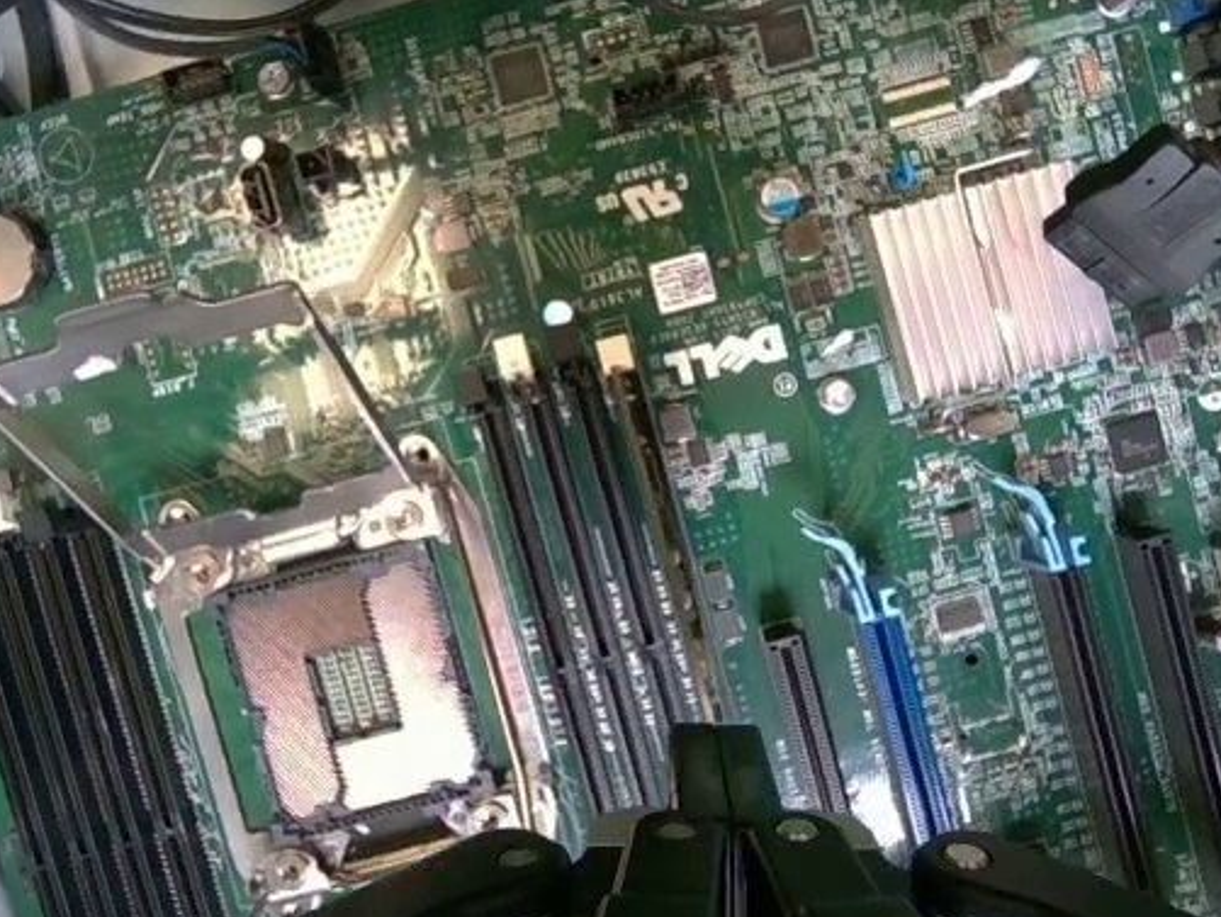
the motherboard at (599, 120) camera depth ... 21.2 cm.
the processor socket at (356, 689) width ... 4.9 cm.
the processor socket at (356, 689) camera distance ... 21.7 cm.
